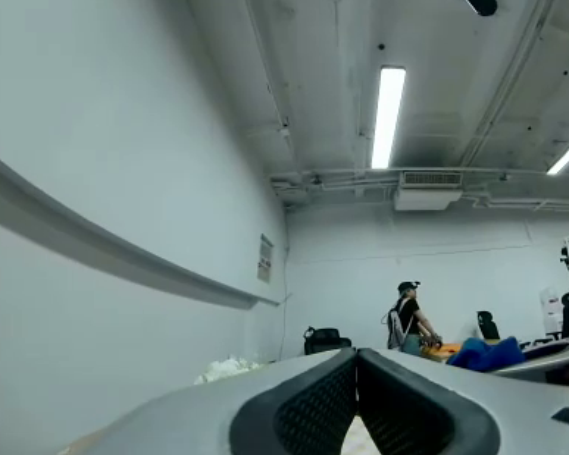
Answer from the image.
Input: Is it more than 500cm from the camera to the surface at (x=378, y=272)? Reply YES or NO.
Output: NO.
